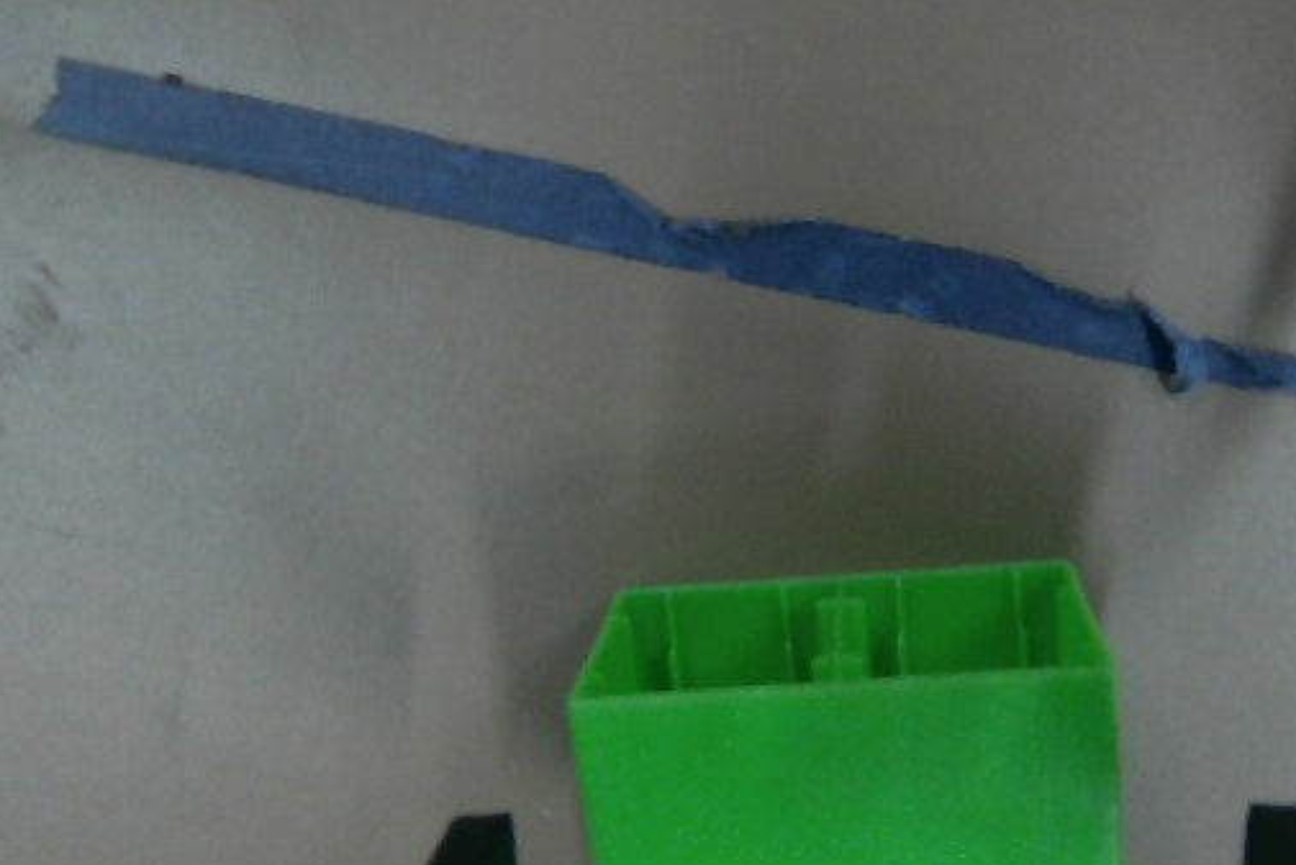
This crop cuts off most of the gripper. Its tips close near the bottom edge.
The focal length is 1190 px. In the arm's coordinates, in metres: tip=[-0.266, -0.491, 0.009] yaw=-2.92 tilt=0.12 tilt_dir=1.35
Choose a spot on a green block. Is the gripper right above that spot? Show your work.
Green block: pixel (840, 768)
Spot straight below the gripper: (876, 846)
Offset right in the picture ~ -0.004 m
Offset up in the picture ~ 0.022 m
Picture right, in the arm's axes = (cos(yaw), sin(yaw)) = (cos(-2.92), sin(-2.92)) = (-0.976, -0.220)
Picture up, in the arm's axes = (-sin(yaw), cos(yaw)) = (0.220, -0.976)
Move = offset right * picture right + offset up * picture up = -0.004 * (-0.976, -0.220) + 0.022 * (0.220, -0.976) = (0.009, -0.021) m
New position = tip + move = (-0.266, -0.491) + (0.009, -0.021) = (-0.257, -0.512) m
Distance to move = sqrt(0.009**2 + (-0.021)**2) = 0.023 m
Lined up (within 0.02 m)? 0.023 >= 0.02, so no
